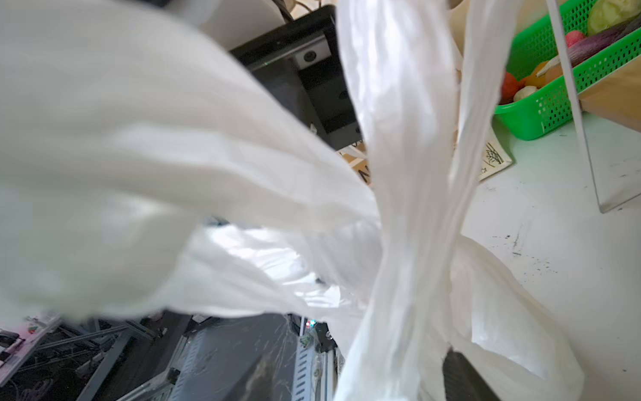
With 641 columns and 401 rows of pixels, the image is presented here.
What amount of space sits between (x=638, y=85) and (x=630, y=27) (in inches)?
12.49

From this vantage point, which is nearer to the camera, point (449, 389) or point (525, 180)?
point (449, 389)

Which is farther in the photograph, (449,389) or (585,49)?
(585,49)

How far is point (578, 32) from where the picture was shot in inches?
20.36

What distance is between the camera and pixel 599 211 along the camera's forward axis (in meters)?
0.325

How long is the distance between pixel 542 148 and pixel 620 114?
28.1 cm

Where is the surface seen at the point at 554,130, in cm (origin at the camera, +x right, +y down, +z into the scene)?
(41.8, -11.6, 46.6)

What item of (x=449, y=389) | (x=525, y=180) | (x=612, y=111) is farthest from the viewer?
(x=525, y=180)

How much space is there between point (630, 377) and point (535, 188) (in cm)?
26.4

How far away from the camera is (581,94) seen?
257mm

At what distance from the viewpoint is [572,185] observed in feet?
1.223

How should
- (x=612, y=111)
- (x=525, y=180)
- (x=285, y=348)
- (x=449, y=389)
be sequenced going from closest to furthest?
(x=449, y=389) → (x=612, y=111) → (x=525, y=180) → (x=285, y=348)

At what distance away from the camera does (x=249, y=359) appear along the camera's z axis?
0.600 meters

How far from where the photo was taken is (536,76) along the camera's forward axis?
1.710 feet

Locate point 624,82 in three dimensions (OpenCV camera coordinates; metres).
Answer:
(0.281, -0.102, 0.232)

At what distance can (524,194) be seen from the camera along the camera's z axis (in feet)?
1.372

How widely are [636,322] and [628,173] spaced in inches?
7.89

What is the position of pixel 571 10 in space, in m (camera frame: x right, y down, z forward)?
(0.525, -0.372, 0.542)

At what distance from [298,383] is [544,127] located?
1.900 feet

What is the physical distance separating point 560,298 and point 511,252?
86 millimetres

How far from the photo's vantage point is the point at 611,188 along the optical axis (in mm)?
333

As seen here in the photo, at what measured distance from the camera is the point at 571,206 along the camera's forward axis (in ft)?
1.163
